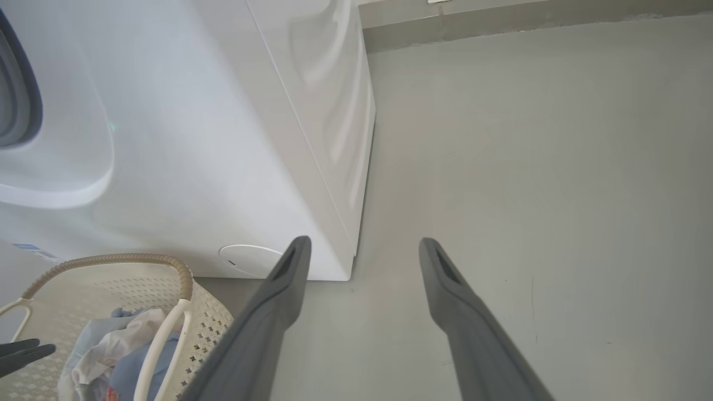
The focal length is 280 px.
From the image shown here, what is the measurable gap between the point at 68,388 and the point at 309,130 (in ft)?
1.310

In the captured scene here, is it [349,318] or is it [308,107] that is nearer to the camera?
[308,107]

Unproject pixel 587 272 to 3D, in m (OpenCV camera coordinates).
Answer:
(0.276, 0.087, 0.324)

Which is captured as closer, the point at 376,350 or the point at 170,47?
the point at 170,47

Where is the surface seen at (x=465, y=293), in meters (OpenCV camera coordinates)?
(0.030, 0.026, 0.075)

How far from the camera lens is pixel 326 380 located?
313 mm

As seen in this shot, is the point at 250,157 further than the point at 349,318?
No

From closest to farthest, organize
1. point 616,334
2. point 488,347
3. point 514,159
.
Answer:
point 488,347 < point 616,334 < point 514,159

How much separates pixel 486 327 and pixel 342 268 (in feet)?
0.910

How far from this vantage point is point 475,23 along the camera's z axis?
0.718 meters

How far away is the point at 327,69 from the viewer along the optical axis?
29.7 cm

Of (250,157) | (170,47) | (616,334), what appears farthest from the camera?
(616,334)

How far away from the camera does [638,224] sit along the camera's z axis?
345 mm

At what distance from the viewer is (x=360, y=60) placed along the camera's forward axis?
46.1 centimetres

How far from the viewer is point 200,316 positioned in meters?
0.295

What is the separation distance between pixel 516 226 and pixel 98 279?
579mm

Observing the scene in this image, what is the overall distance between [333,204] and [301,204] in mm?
78

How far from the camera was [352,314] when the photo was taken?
354 millimetres

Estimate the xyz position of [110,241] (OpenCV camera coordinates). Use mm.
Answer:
(-316, 54, 345)

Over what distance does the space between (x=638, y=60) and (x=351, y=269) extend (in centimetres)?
73.7

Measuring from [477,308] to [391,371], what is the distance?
286 millimetres

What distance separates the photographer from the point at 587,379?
0.862 ft

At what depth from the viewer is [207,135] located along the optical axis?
18.2 centimetres
